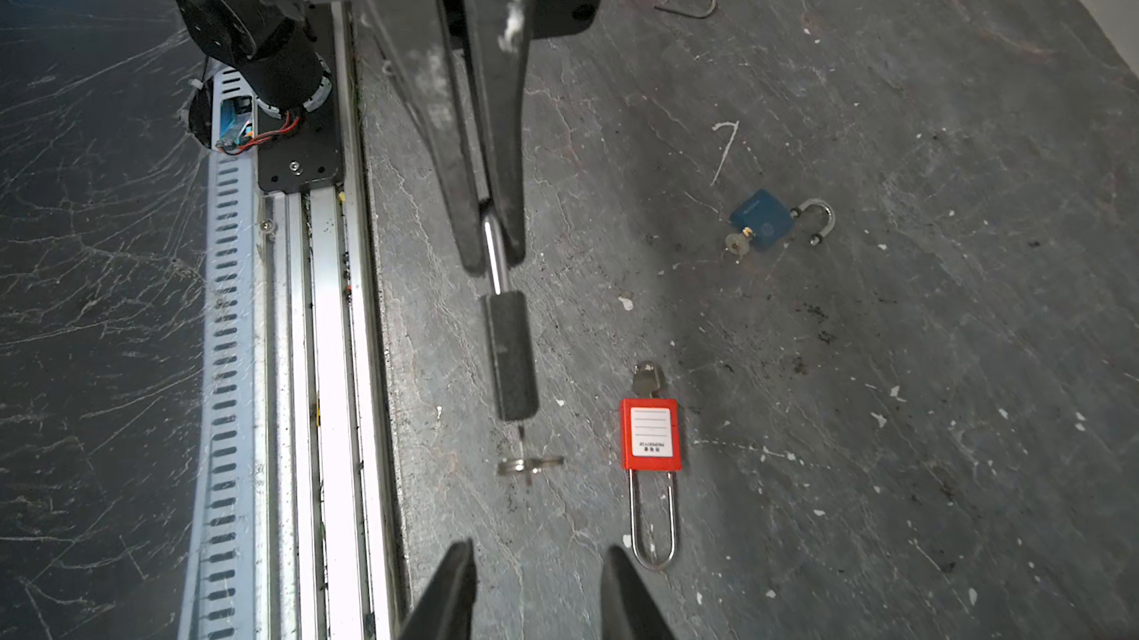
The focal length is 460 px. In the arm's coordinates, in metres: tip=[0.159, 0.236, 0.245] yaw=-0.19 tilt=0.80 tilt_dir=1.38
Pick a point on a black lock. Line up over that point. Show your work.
Black lock: at (511, 357)
Going straight down, the gripper lands at: (531, 500)
Gap right in the image ≈ -0.004 m
Gap up in the image ≈ 0.041 m
Image right, in the arm's axes = (cos(yaw), sin(yaw)) = (cos(-0.19), sin(-0.19)) = (0.982, -0.189)
Image up, in the arm's axes = (-sin(yaw), cos(yaw)) = (0.189, 0.982)
Move = gap right × image right + gap up × image up = -0.004 × (0.982, -0.189) + 0.041 × (0.189, 0.982) = (0.004, 0.041) m
Target = tip + move = (0.159, 0.236) + (0.004, 0.041) = (0.163, 0.277) m
Distance to move = √(0.004² + 0.041²) = 0.041 m
Lined up to begin with (within 0.02 m)? 0.041 ≥ 0.02, so no
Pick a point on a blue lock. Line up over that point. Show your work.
Blue lock: at (761, 227)
Going straight down, the gripper lands at: (531, 500)
Gap right in the image ≈ 0.185 m
Gap up in the image ≈ 0.190 m
Image right, in the arm's axes = (cos(yaw), sin(yaw)) = (cos(-0.19), sin(-0.19)) = (0.982, -0.189)
Image up, in the arm's axes = (-sin(yaw), cos(yaw)) = (0.189, 0.982)
Move = gap right × image right + gap up × image up = 0.185 × (0.982, -0.189) + 0.190 × (0.189, 0.982) = (0.218, 0.152) m
Target = tip + move = (0.159, 0.236) + (0.218, 0.152) = (0.377, 0.388) m
Distance to move = √(0.218² + 0.152²) = 0.266 m
Lined up to begin with (within 0.02 m)? 0.266 ≥ 0.02, so no
